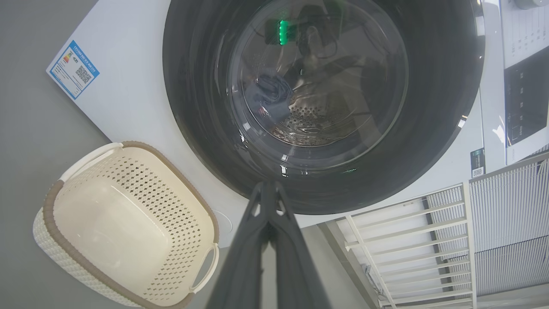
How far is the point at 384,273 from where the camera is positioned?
1.94 metres

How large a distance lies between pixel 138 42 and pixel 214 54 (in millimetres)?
140

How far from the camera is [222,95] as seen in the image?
1.193ft

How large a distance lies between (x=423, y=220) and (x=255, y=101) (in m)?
1.76

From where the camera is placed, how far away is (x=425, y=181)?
423mm

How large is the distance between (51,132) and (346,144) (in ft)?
1.88

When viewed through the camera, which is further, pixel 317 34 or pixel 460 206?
pixel 460 206

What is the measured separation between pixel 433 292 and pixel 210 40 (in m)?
2.73

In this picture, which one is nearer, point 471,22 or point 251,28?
point 471,22

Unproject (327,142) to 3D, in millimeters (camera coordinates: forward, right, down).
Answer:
(409, 102, -45)

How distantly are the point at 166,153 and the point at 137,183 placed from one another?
0.10 meters

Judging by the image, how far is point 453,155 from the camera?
0.38 meters

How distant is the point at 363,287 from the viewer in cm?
183.4

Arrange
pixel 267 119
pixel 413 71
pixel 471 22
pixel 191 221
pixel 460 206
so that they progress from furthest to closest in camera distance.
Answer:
pixel 460 206 → pixel 191 221 → pixel 267 119 → pixel 413 71 → pixel 471 22

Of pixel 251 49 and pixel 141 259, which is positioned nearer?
pixel 251 49

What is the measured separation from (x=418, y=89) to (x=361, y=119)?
0.10 m

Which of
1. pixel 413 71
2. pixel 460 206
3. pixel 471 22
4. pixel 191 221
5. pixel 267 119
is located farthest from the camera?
pixel 460 206

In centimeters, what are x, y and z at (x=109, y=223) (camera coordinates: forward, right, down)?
(42.5, -34.8, 12.1)

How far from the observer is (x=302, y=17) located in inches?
12.12

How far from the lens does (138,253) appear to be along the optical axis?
45.2cm

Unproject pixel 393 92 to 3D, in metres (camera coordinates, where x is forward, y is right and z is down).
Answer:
(0.337, 0.191, -0.120)

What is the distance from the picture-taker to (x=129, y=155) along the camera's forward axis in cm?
40.7

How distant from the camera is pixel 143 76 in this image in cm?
37.1
